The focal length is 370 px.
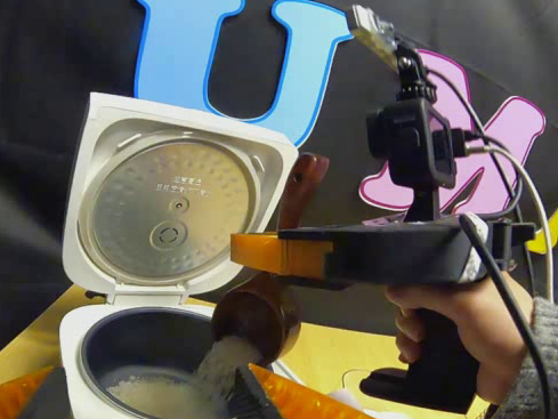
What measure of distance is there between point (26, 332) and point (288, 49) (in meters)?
0.631

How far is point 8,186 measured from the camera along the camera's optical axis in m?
0.531

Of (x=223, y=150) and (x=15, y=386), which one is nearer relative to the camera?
(x=15, y=386)

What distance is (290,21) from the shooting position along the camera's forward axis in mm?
479

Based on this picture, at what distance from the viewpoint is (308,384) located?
0.586 metres

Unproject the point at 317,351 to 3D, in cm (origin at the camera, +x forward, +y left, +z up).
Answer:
(69.6, -9.7, -31.9)

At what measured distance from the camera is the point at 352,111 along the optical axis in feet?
1.807

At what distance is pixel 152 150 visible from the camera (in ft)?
1.052

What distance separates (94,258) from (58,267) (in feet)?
1.346

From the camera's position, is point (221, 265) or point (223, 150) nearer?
point (223, 150)

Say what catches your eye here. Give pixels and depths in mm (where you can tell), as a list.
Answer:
- cable (519, 320)
- rice cooker (156, 408): 358 mm
- wooden spoon (266, 309)

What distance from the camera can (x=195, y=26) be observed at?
1.514 ft

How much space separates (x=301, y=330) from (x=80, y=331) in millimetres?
542

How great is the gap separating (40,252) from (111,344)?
0.403m

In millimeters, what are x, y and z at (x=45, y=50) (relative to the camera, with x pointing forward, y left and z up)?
(434, 342, 293)

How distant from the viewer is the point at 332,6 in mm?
478

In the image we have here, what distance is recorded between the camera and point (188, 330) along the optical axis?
0.424 meters

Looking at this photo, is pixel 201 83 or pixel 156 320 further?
pixel 201 83
